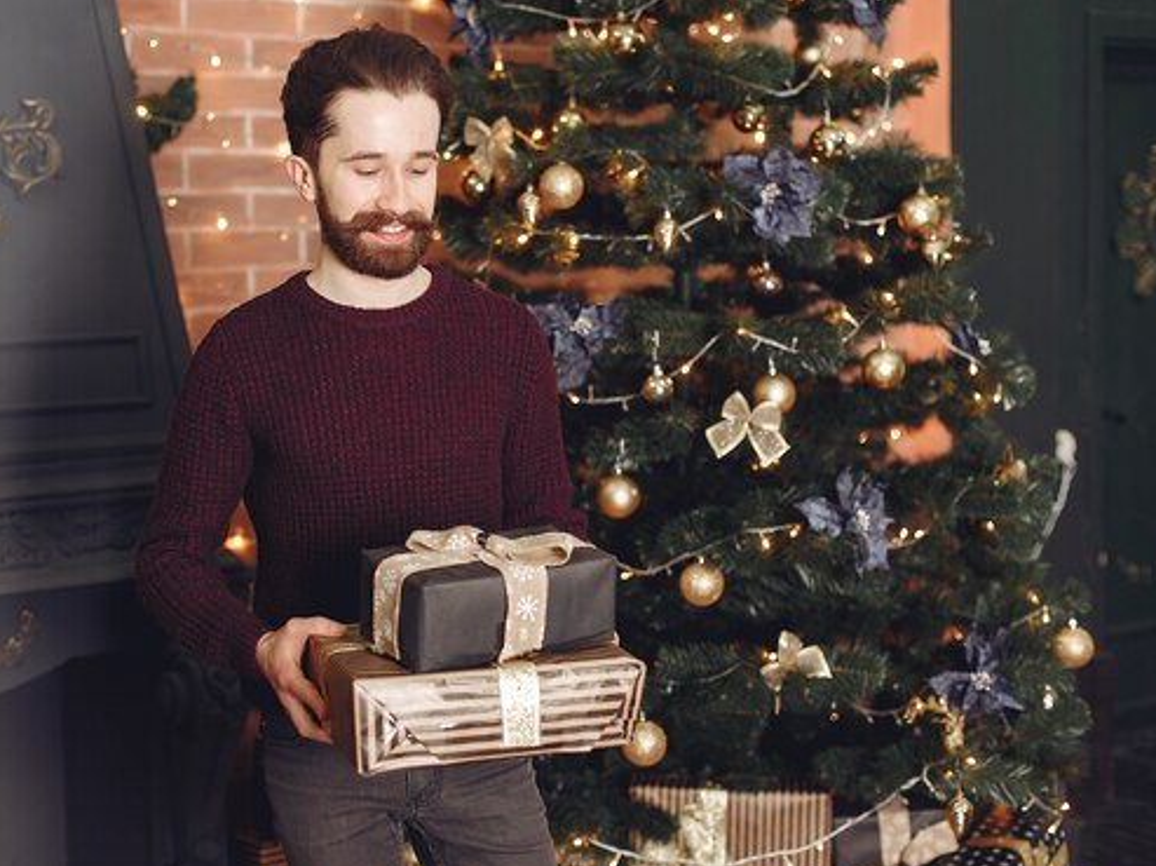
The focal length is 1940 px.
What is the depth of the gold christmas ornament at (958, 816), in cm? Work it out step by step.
Edges: (963, 792), (957, 841)
Actual span: about 8.6 cm
Span in pixels = sqrt((963 - 957)^2 + (841 - 792)^2) = 49 px
Depth = focal length * actual span / span in pixels = 1940 * 8.6 / 49 = 340.5 cm
